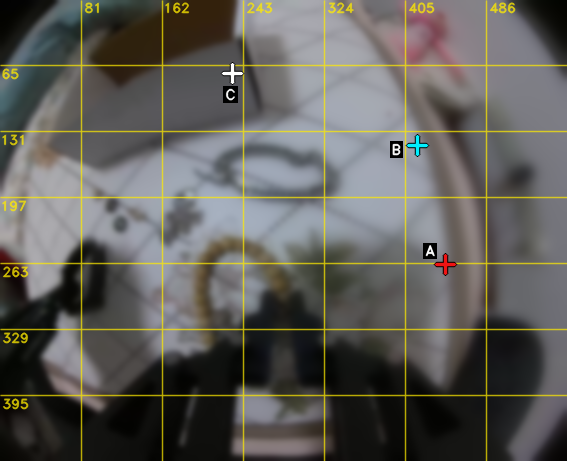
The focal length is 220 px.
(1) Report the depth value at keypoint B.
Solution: about 13.2 centimetres
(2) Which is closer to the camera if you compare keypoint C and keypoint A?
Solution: keypoint C
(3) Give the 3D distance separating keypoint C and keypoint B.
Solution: about 13.8 centimetres
